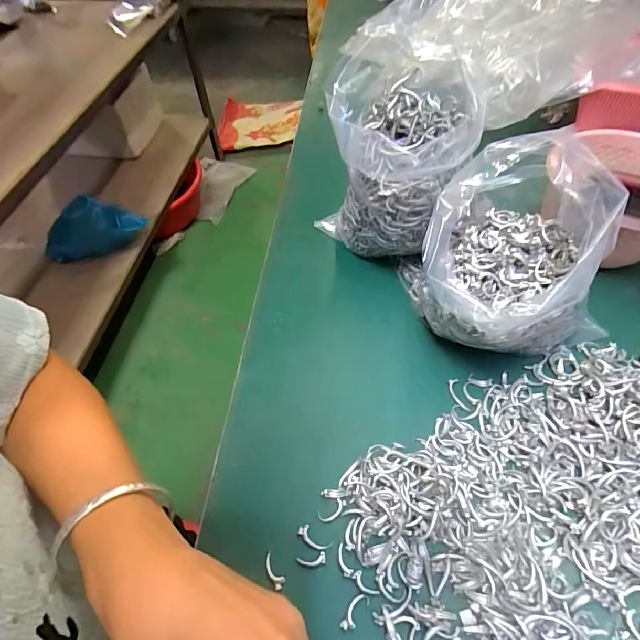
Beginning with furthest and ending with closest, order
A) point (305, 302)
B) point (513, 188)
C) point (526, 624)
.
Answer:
point (305, 302) > point (513, 188) > point (526, 624)

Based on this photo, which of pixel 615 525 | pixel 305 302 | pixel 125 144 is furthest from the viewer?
pixel 125 144

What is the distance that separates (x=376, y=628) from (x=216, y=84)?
2216 mm

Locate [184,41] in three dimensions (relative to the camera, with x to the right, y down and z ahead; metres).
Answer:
(-0.541, -1.111, 1.565)

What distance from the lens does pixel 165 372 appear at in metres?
1.211

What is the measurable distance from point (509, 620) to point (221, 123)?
83.19 inches

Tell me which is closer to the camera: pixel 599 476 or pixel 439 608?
pixel 439 608

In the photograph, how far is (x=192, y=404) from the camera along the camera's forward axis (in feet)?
3.909

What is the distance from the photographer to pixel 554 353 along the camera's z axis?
362mm

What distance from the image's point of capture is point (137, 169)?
1.357 m

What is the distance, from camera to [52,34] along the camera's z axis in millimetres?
1169

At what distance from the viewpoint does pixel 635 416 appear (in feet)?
1.015

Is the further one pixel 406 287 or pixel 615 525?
pixel 406 287

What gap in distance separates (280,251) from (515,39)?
0.371 m

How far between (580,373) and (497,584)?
18.7cm

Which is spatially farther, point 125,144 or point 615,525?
point 125,144

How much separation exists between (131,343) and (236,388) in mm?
1052

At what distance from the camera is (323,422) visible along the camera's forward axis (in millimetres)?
329

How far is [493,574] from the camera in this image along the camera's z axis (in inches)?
10.37

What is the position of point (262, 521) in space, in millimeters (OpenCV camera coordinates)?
(-41, 144, 285)

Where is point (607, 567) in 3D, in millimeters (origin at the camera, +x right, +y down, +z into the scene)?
(189, 162, 266)

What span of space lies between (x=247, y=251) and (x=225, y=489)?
1.212 metres

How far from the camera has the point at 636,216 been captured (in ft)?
1.089
